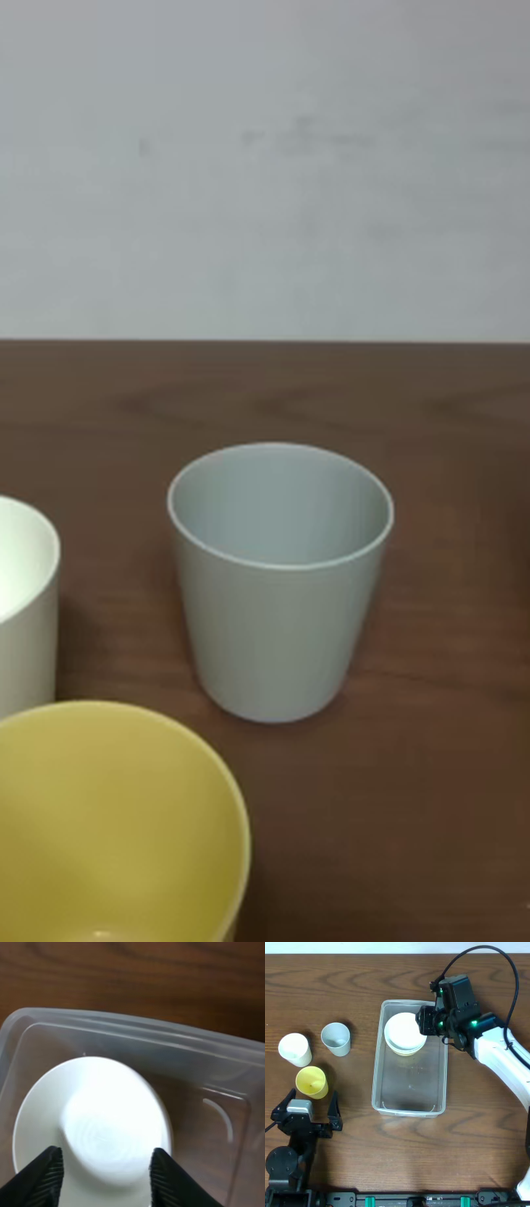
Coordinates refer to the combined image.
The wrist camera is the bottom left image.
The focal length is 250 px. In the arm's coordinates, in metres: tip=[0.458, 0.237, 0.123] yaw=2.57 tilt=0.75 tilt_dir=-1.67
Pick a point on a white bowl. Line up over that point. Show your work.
White bowl: at (94, 1120)
Spot straight below the gripper: (163, 1149)
Error right in the image ≈ -0.053 m
Error up in the image ≈ 0.024 m
Image right, in the arm's axes = (cos(yaw), sin(yaw)) = (cos(2.57), sin(2.57)) = (-0.841, 0.541)
Image up, in the arm's axes = (-sin(yaw), cos(yaw)) = (-0.541, -0.841)
Move = error right × image right + error up × image up = -0.053 × (-0.841, 0.541) + 0.024 × (-0.541, -0.841) = (0.032, -0.049) m
Target = tip + move = (0.458, 0.237) + (0.032, -0.049) = (0.490, 0.188) m
Length of the move = √(0.032² + (-0.049)²) = 0.059 m
Lined up before moving (within 0.02 m)? 0.059 ≥ 0.02, so no
